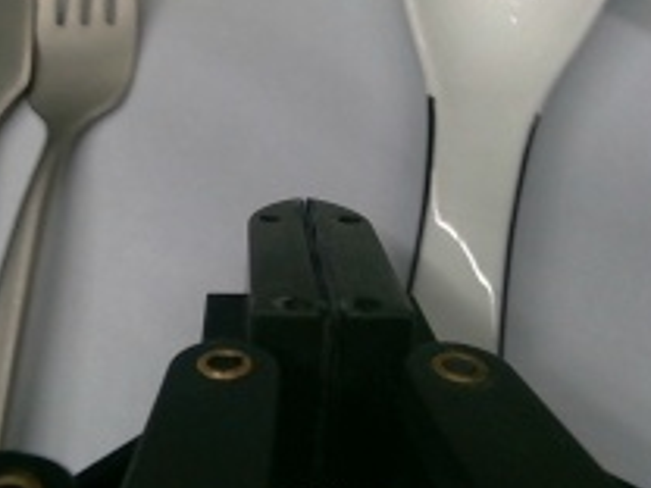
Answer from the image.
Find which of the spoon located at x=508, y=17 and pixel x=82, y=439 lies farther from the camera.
The spoon located at x=508, y=17.
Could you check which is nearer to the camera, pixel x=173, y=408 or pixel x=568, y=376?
Pixel x=173, y=408.
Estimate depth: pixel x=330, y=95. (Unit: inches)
5.3 inches.
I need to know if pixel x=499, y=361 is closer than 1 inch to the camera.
No.
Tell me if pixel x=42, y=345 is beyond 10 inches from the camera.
No.
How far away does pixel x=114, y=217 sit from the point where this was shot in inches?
5.0 inches.
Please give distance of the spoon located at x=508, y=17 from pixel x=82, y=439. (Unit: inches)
4.4 inches.
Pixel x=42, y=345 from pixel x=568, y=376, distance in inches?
3.5 inches.
